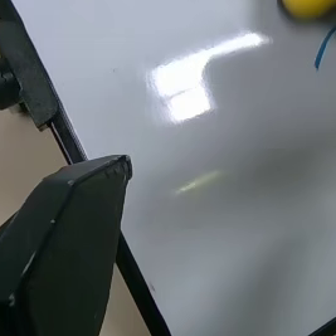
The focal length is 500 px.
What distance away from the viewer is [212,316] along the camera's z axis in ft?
0.501

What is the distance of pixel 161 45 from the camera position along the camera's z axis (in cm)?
15.7

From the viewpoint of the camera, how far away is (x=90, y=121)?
15.1 centimetres

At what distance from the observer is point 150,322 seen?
0.150 meters

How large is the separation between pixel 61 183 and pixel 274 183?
93 mm

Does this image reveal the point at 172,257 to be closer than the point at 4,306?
No

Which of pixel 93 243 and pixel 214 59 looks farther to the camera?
pixel 214 59

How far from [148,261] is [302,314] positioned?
0.172ft

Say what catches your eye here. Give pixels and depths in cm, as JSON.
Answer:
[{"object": "drawings", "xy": [322, 49], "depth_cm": 16.6}]

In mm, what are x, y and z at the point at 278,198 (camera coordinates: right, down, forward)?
(36, 10, 159)

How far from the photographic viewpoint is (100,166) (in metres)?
0.095

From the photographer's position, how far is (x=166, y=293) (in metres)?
0.151

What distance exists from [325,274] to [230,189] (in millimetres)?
42

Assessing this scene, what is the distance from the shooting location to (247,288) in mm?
155

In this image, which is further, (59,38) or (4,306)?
(59,38)

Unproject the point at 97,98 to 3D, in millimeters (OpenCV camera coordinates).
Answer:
(-20, -21, 152)

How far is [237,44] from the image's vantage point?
161mm
